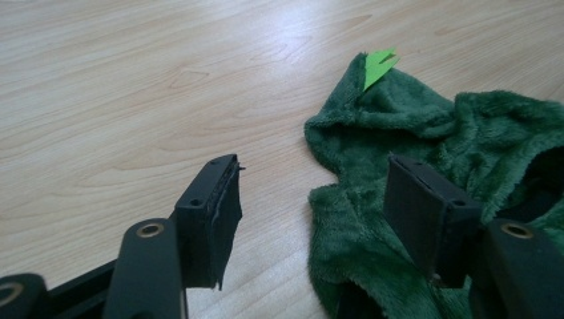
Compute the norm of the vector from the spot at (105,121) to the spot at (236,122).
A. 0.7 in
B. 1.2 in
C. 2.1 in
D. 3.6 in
D.

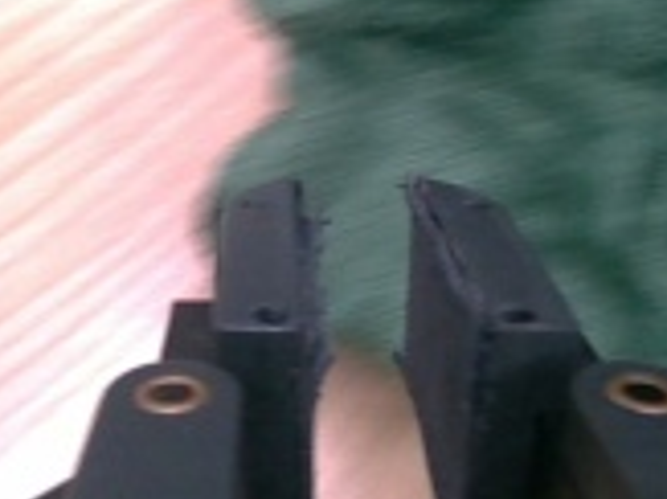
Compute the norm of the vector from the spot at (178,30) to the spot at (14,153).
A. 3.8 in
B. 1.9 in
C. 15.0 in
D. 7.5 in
B.

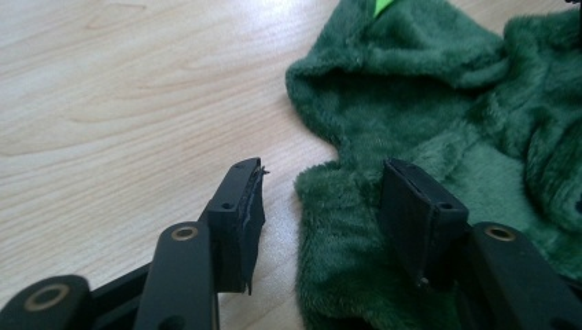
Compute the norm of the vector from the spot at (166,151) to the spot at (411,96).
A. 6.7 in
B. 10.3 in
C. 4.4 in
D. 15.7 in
C.

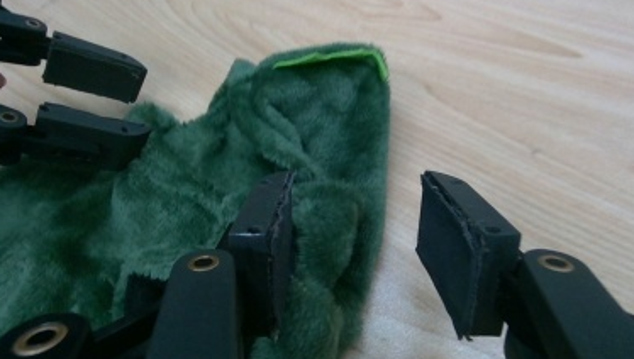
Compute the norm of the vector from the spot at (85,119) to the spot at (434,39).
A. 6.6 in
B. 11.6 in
A.

